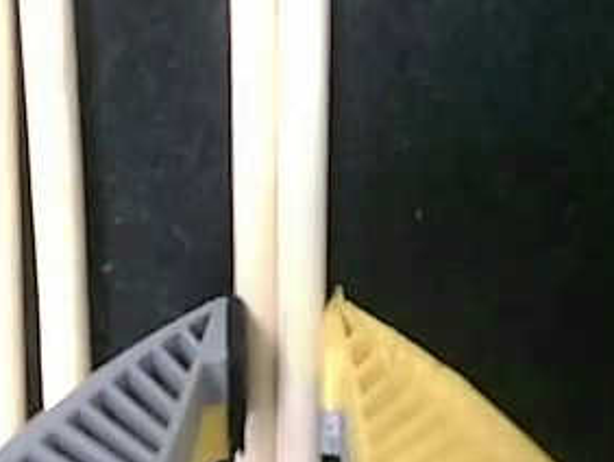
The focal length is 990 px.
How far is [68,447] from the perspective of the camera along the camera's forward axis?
102 mm

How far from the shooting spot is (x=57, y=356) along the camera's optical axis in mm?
153

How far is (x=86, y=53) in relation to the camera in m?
0.143

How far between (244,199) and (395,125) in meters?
0.025

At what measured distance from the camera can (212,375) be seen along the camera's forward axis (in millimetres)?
119

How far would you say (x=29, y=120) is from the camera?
14.5 centimetres

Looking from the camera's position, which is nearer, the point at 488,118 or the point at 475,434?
the point at 475,434

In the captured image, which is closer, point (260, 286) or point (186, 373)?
point (186, 373)

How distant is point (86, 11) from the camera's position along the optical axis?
14.1 centimetres

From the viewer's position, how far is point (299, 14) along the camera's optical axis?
13.5cm

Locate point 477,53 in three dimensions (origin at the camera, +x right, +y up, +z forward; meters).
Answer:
(0.024, 0.024, 0.135)

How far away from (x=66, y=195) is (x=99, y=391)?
46 millimetres

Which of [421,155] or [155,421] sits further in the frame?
[421,155]

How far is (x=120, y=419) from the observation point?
0.109 metres

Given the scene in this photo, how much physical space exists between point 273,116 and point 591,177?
1.81 inches

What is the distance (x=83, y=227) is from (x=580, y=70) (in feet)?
0.251

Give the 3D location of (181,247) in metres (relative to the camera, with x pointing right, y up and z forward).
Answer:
(-0.019, -0.002, 0.152)

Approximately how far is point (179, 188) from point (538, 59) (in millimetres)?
56

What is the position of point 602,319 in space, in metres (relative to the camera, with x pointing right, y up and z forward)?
(0.044, -0.013, 0.148)

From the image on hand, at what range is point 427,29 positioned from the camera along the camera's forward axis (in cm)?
13.5
